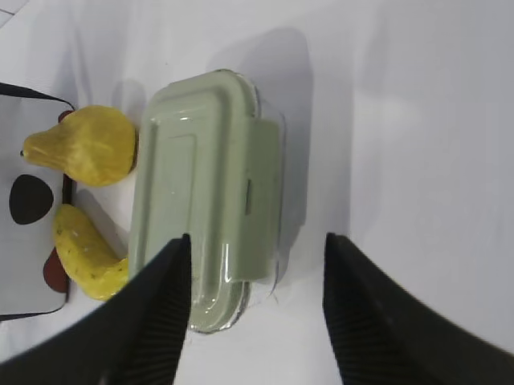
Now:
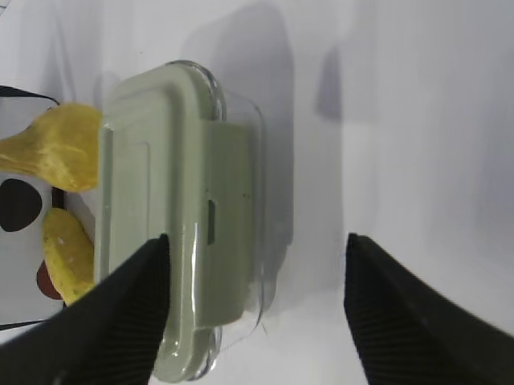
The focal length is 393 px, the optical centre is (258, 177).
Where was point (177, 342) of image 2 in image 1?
[214, 299]
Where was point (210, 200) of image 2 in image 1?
[249, 180]
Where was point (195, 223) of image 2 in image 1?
[236, 197]
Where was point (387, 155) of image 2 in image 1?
[389, 152]
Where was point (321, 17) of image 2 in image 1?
[337, 44]
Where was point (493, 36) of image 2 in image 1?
[471, 65]
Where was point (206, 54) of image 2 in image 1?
[232, 69]
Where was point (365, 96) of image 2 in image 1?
[372, 107]
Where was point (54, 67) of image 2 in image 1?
[69, 75]
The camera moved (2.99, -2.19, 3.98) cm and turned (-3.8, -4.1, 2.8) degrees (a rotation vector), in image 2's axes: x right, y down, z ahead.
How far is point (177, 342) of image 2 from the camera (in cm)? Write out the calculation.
In image 1: (214, 299)
Lens distortion: small
With the camera's turn undone = (214, 299) rotated by (3.8, 4.1, -2.8) degrees = (248, 272)
Shift in x = 248 - 177 = 71 px
Pixels from centre = 248 - 258 = -10 px
Depth = (focal length * move right - pixels from centre * move ahead) / shift = (393 * 2.99 - (-10) * 3.98) / 71 = (1175.07 - (-39.8)) / 71 = 1214.87 / 71 = 17.1 cm
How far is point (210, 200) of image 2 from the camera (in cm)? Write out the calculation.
In image 1: (249, 180)
Lens distortion: small
With the camera's turn undone = (249, 180) rotated by (3.8, 4.1, -2.8) degrees = (277, 154)
Shift in x = 277 - 210 = 67 px
Pixels from centre = 277 - 258 = 19 px
Depth = (focal length * move right - pixels from centre * move ahead) / shift = (393 * 2.99 - 19 * 3.98) / 67 = (1175.07 - 75.62) / 67 = 1099.45 / 67 = 16.4 cm
